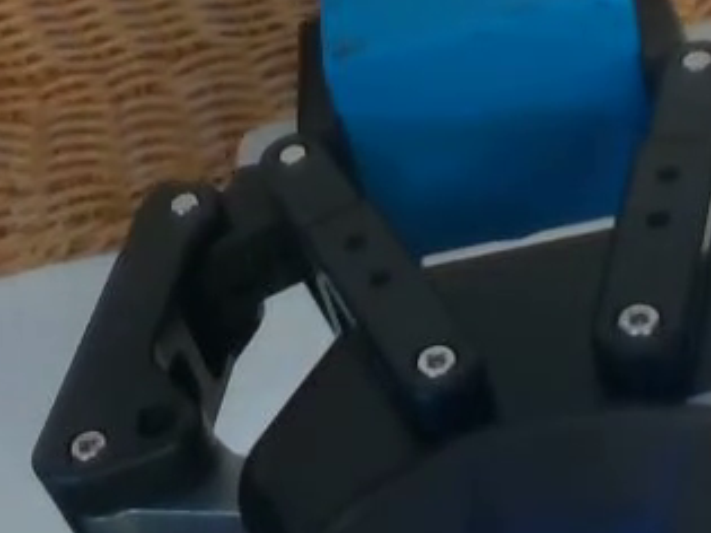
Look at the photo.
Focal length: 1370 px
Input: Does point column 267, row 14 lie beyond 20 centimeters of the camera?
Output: Yes
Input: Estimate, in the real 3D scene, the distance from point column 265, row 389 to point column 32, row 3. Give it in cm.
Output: 19.0 centimeters
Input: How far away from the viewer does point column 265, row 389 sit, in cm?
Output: 52.6 centimeters
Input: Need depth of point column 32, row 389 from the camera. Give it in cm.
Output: 52.9 centimeters
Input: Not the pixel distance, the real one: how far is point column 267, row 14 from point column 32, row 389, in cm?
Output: 20.2 centimeters
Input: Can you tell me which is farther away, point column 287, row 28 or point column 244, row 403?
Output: Point column 244, row 403
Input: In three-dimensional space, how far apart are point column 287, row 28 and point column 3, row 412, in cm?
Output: 22.0 centimeters
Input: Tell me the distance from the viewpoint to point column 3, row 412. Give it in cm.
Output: 53.8 centimeters
